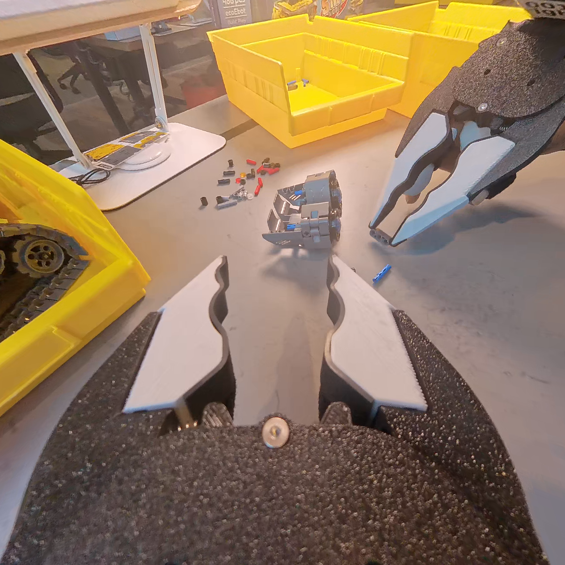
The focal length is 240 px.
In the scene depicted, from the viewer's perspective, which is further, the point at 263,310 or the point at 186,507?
the point at 263,310

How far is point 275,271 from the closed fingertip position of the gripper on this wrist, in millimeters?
76

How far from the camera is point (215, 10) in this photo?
428mm

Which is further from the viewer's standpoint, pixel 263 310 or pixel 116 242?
pixel 263 310

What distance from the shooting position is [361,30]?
0.384 meters

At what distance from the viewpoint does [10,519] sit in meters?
0.133

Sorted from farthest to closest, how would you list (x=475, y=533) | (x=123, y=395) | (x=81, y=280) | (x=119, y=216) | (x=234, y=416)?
1. (x=119, y=216)
2. (x=81, y=280)
3. (x=234, y=416)
4. (x=123, y=395)
5. (x=475, y=533)

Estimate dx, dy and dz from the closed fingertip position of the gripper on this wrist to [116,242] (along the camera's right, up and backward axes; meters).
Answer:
(-0.115, 0.013, -0.012)

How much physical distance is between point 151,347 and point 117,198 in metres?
0.316

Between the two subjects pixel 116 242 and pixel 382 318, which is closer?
pixel 382 318

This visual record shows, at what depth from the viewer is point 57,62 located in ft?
10.232

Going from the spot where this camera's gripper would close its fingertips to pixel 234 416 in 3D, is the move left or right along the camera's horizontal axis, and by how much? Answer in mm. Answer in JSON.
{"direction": "left", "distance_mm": 32}

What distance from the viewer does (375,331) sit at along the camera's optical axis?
0.084 metres

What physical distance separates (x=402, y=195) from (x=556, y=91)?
0.449 ft

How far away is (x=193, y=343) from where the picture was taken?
0.257 ft

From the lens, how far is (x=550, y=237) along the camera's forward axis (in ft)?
0.757

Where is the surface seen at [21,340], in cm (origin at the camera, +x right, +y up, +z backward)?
(-15.6, -3.5, -14.2)

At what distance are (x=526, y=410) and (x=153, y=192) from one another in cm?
42.1

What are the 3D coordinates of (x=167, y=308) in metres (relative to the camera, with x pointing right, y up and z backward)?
(-0.045, -0.010, -0.094)

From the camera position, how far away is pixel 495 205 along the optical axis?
10.37 inches

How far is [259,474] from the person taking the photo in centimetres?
4.6

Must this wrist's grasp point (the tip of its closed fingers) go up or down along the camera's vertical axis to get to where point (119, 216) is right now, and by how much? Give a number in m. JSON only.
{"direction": "up", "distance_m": 0.067}

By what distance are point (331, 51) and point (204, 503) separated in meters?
0.637

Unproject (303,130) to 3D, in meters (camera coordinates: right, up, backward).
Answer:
(0.029, 0.214, -0.334)

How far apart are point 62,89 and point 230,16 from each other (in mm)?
4163

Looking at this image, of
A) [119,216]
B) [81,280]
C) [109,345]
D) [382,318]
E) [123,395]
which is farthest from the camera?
[119,216]

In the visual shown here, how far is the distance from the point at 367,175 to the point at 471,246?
0.501ft
